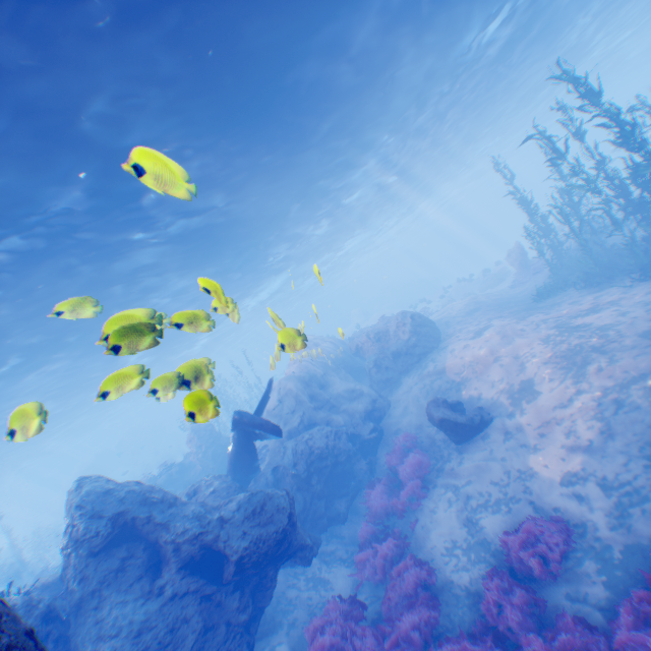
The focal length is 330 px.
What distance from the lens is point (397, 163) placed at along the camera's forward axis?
24.4 meters

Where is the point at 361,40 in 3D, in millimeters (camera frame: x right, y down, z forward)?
(1262, -9971, 11375)

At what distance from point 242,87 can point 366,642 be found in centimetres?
1528

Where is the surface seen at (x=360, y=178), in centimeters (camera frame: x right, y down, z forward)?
(247, -1035, 2292)

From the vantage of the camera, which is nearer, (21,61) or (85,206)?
(21,61)

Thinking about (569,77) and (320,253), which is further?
(320,253)

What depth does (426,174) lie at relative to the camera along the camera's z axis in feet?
105

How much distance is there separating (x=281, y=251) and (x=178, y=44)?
19.3m

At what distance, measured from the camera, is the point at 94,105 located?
8.16 metres

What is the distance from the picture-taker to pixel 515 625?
21.0 ft

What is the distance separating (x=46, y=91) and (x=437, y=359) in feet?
54.2

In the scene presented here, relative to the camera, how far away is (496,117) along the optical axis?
94.0ft

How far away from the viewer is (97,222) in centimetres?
1185

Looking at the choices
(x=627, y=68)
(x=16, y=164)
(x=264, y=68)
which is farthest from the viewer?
(x=627, y=68)

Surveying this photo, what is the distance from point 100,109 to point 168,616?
12.8 m

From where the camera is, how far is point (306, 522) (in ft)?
41.7

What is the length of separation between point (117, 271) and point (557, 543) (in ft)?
61.6

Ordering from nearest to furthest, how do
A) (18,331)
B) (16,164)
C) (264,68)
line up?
(16,164), (264,68), (18,331)

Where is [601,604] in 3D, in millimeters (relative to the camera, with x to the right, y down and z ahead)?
(5167, 5224, 6090)

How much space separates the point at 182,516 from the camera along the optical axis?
29.5ft

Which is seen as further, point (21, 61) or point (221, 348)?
point (221, 348)

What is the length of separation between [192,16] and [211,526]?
41.5ft

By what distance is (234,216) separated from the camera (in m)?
17.3
